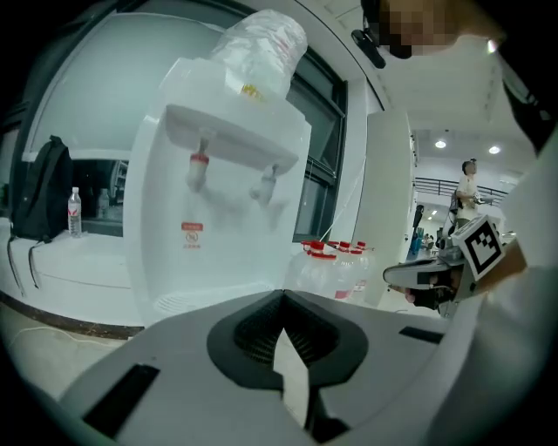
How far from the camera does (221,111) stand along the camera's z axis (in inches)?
5.73

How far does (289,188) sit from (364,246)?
0.96m

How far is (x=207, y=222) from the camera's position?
203 millimetres

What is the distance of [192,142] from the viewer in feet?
0.47

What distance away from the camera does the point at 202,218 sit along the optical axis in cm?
19.7

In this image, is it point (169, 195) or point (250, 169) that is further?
point (250, 169)

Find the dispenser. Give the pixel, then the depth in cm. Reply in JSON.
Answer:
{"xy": [219, 192], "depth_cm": 20.6}

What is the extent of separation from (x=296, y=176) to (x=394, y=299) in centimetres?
162.1

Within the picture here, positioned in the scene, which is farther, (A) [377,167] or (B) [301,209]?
(B) [301,209]

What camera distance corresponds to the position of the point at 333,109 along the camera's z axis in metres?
1.11

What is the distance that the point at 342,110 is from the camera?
3.943ft

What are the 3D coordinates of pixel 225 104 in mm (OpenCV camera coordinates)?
(-81, -174, 146)

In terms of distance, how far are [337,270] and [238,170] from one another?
28.15 inches

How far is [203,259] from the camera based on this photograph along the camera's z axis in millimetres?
206

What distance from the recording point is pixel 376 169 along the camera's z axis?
986 millimetres

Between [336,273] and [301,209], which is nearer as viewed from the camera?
[336,273]

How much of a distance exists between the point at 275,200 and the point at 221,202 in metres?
0.11

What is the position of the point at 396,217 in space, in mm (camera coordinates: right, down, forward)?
(915, -46, 847)
